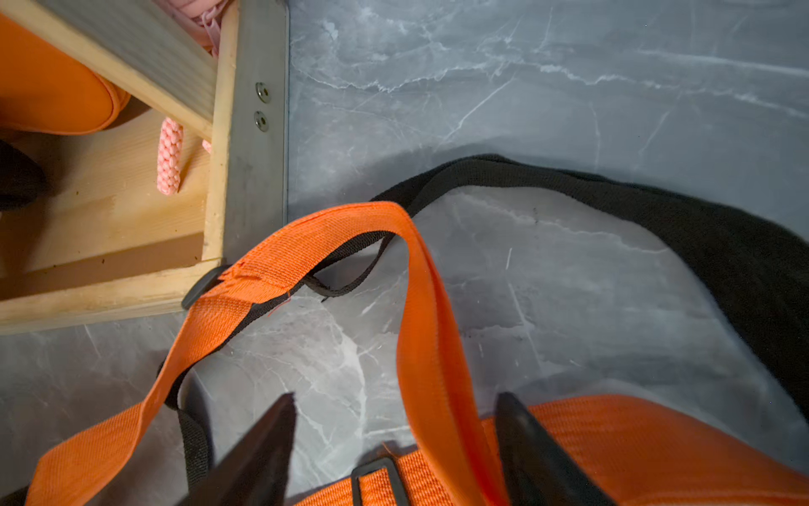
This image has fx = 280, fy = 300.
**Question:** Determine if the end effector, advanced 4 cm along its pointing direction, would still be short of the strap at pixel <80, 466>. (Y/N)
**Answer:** N

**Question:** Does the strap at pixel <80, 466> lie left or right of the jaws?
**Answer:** left

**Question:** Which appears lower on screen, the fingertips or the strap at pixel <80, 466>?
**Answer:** the strap at pixel <80, 466>

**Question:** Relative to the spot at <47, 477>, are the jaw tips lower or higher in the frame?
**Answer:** higher

